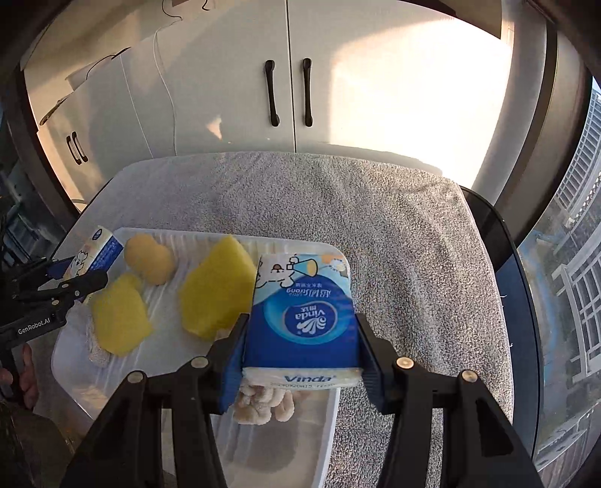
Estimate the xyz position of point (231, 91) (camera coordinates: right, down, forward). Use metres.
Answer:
(-0.128, -0.309, 0.323)

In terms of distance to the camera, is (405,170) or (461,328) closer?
(461,328)

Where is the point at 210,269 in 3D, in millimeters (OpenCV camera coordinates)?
(-66, 6, 157)

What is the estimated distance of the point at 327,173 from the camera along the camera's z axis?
0.956 feet

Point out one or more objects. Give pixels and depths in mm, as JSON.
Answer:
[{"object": "blue tissue pack", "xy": [304, 319], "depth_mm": 98}, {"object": "yellow sponges", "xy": [216, 291], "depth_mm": 148}]

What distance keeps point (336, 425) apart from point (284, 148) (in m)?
0.444

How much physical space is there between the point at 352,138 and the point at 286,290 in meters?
0.372

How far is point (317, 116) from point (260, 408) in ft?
1.376

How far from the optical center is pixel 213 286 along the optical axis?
0.150m

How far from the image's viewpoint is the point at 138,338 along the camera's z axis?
0.516 feet

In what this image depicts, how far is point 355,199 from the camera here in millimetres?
263

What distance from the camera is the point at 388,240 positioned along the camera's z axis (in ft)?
0.731

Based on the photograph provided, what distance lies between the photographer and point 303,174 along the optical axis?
11.75 inches

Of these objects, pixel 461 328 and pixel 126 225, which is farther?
pixel 126 225

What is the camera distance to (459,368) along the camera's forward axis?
0.141 metres

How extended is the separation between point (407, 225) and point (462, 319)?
4.63 inches

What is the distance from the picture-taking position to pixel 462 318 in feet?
0.547

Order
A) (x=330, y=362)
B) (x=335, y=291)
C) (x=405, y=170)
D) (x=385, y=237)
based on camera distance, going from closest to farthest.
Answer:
(x=330, y=362) < (x=335, y=291) < (x=385, y=237) < (x=405, y=170)
